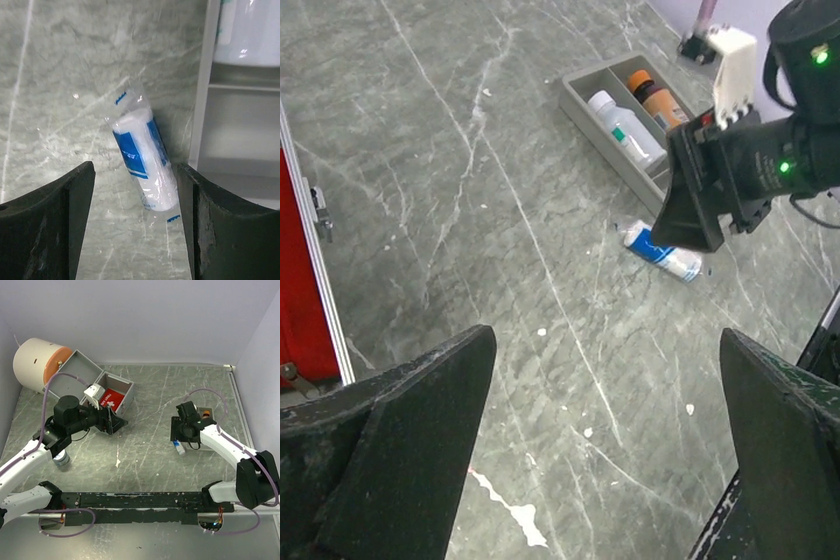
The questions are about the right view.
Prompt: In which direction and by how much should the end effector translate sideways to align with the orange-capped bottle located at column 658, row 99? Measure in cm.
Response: Right by 3.3 cm

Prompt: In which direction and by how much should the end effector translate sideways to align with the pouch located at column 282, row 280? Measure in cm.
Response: Left by 23.0 cm

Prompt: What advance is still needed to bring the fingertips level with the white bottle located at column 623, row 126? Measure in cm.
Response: 36.3 cm

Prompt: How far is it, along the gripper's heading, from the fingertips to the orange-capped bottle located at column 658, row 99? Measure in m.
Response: 0.425 m

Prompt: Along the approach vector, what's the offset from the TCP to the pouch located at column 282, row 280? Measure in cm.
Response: 11.0 cm

